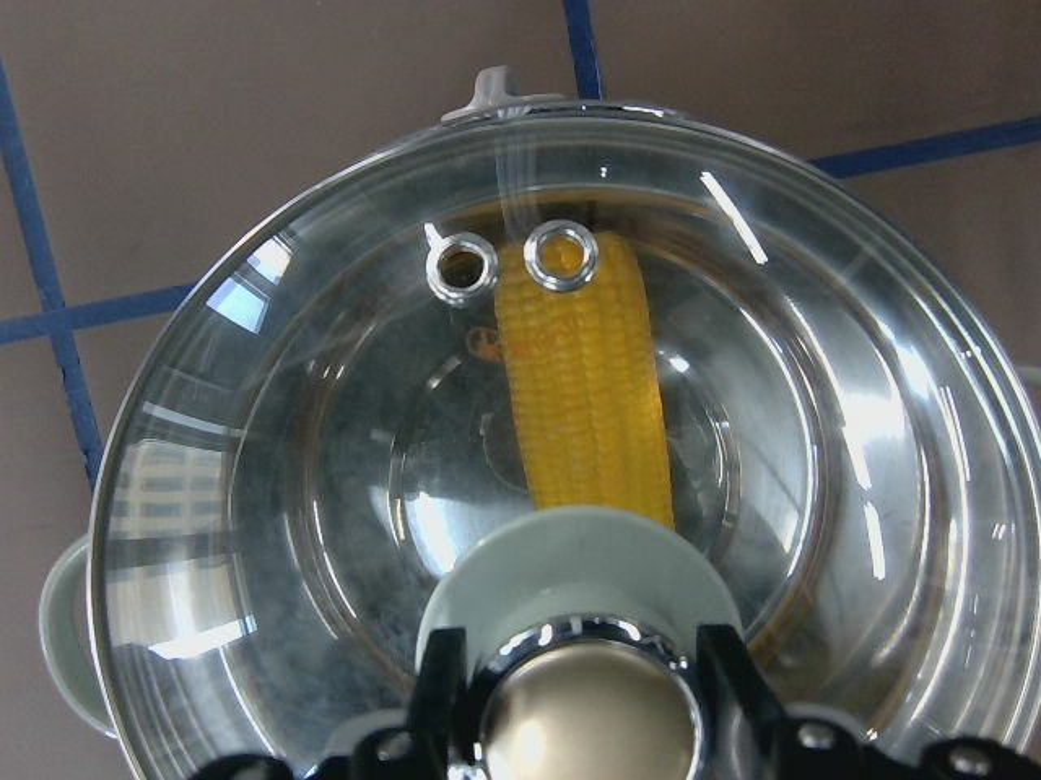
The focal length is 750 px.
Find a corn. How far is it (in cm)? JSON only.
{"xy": [588, 390], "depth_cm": 23.0}
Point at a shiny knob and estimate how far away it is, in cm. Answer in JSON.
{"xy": [576, 714], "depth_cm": 13.4}
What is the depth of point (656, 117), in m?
0.185
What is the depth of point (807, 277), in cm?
20.7
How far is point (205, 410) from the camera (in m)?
0.197
